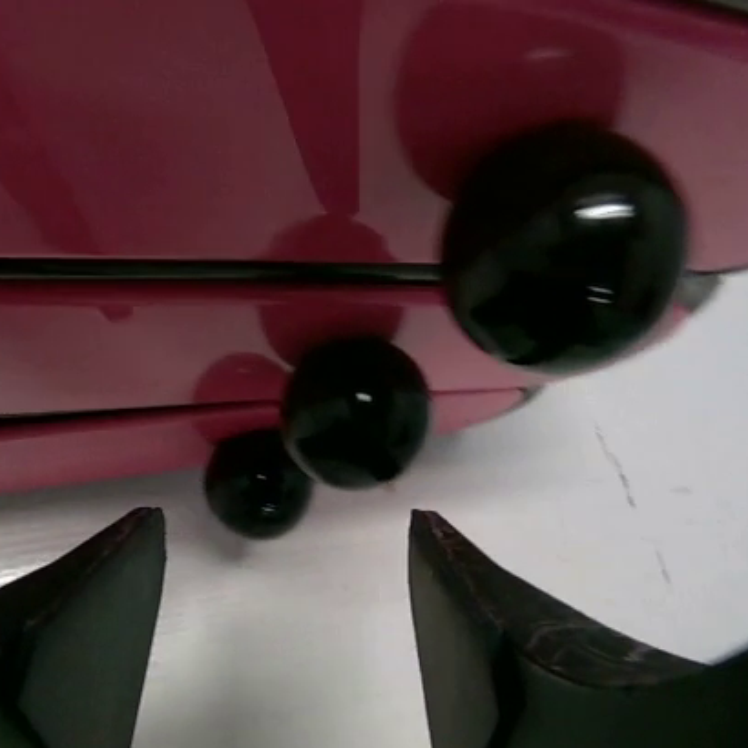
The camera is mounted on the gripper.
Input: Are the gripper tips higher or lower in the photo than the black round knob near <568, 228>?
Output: lower
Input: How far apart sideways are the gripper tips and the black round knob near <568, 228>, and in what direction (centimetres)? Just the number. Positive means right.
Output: 3.5
